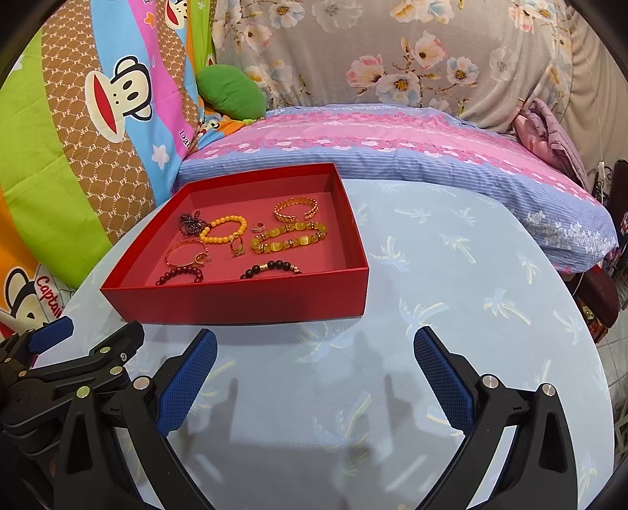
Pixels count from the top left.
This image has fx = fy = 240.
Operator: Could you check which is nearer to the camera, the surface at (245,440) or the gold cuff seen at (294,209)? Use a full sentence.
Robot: Of the surface at (245,440) and the gold cuff seen at (294,209), the shallower in depth is the surface at (245,440).
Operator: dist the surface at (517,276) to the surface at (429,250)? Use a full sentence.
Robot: Taking depth into account, the surface at (517,276) and the surface at (429,250) are 11.2 centimetres apart.
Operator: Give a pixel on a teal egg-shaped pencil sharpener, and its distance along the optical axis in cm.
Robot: No teal egg-shaped pencil sharpener in view, so I can't say.
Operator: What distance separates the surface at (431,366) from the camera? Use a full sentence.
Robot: The estimated depth of the surface at (431,366) from the camera is 8.6 centimetres.
